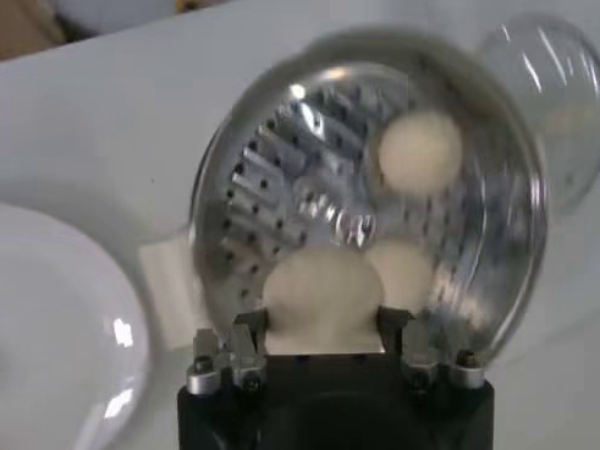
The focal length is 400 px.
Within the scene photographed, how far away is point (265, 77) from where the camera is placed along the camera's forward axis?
0.274 metres

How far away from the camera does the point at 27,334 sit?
445 mm

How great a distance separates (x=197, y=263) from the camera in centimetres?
27.8

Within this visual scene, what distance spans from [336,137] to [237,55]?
193 mm

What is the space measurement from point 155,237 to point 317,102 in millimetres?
252

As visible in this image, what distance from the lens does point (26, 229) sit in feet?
1.386

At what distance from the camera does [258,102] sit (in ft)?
0.997

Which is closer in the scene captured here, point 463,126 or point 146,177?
point 463,126

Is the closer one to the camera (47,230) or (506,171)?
(506,171)

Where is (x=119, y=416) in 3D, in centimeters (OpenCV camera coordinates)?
(-20.5, 21.7, 45.7)

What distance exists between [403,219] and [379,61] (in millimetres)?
141

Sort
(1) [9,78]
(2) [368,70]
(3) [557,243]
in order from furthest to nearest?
(3) [557,243]
(1) [9,78]
(2) [368,70]

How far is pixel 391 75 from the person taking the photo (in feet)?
1.115

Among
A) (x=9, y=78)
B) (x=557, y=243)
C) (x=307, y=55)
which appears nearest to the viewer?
(x=307, y=55)

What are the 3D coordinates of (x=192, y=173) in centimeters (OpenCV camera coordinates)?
(-12.5, -6.1, 47.4)

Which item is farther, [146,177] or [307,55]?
[146,177]

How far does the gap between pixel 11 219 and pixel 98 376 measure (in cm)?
19.3

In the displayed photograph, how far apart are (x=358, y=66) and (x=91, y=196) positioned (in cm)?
32.3

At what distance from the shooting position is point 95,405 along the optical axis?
0.459 metres

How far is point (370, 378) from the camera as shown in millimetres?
145

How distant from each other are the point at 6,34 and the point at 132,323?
974 mm

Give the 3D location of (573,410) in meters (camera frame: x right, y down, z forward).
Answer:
(0.438, 0.296, 0.616)

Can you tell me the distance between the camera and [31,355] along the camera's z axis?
448 mm
